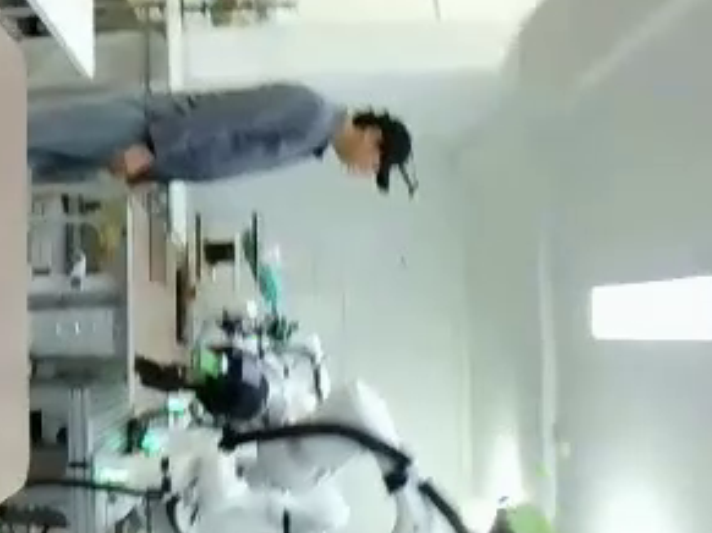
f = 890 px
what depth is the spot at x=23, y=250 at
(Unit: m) 1.09 m.
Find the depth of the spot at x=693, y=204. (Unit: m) 2.53 m.
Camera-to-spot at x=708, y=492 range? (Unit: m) 2.42 m.
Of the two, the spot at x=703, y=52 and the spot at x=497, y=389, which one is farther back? The spot at x=497, y=389.
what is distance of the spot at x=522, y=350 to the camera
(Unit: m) 4.01 m.
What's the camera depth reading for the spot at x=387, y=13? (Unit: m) 4.00 m.
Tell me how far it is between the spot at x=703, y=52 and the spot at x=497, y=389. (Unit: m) 2.29 m.
